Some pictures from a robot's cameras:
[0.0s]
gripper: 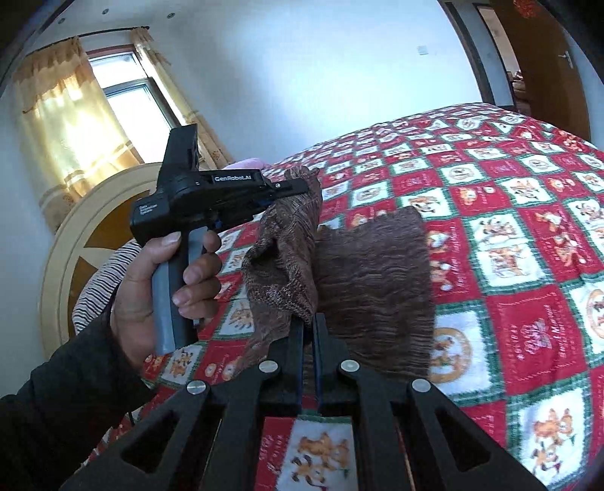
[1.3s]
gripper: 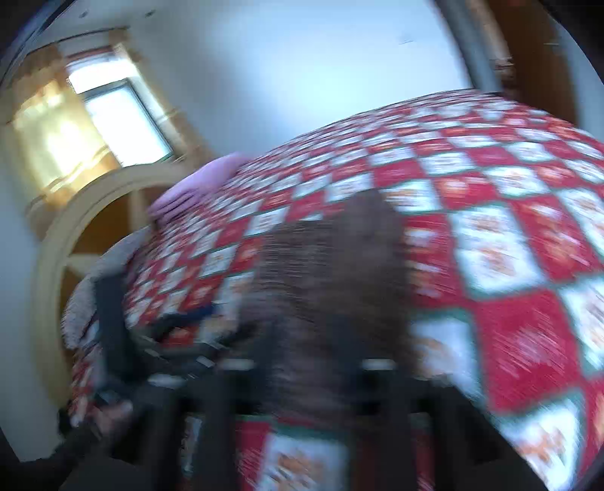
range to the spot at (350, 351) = 3.5 inches
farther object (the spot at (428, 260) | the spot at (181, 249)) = the spot at (181, 249)
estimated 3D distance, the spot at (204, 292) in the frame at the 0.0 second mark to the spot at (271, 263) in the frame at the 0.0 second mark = 2.9 inches
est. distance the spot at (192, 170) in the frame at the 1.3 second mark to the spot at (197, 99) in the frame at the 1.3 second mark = 31.8 inches
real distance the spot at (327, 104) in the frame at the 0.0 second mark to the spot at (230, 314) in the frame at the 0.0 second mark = 71.3 inches
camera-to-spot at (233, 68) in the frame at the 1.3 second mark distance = 57.0 inches
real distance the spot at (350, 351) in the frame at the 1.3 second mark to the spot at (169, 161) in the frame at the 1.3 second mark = 78.3 inches
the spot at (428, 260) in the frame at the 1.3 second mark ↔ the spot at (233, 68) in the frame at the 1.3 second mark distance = 87.3 inches
